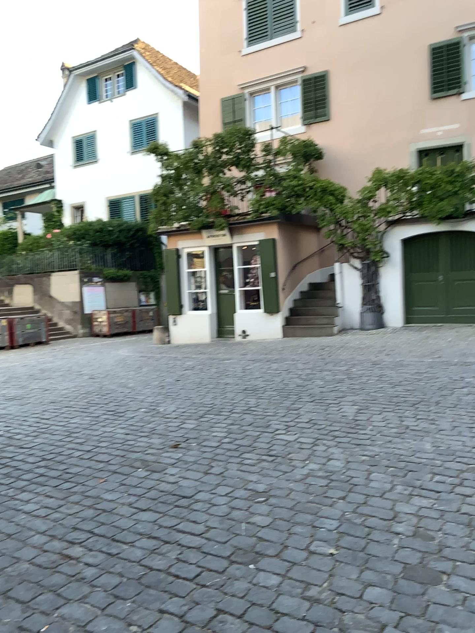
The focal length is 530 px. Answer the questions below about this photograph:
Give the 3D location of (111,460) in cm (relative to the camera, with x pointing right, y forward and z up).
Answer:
(-98, 414, -118)

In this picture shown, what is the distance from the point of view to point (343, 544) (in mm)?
2635

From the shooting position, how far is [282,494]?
326 centimetres

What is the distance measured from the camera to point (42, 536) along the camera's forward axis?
292cm

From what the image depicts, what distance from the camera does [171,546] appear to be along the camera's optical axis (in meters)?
2.72

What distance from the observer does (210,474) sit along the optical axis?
3.69m

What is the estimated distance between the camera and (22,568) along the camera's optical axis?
2607 mm

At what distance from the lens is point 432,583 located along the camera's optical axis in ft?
7.51

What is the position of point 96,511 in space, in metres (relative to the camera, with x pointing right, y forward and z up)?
(-0.85, 3.19, -1.22)

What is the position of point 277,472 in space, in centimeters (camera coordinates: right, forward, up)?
(28, 364, -112)

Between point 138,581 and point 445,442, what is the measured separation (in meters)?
2.57

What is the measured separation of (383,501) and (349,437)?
3.95 feet

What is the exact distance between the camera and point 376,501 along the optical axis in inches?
121

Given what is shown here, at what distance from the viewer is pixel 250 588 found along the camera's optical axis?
2328 mm
